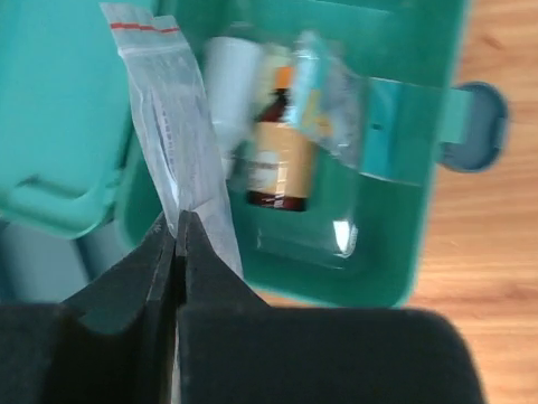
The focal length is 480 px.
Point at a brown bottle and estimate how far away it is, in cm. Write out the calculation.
Pixel: (281, 168)
Edge pixels: (256, 134), (310, 141)
Span in pixels = √((310 − 256)² + (141 − 134)²) = 54 px
True span ≈ 3.7 cm
Distance from the camera = focal length × true span / span in pixels = 480 × 3.7 / 54 = 32.9 cm
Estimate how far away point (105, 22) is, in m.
0.319
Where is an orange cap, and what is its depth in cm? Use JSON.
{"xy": [284, 73], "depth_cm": 34.1}
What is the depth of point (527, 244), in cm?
33.6
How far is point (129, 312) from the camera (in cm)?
7.4
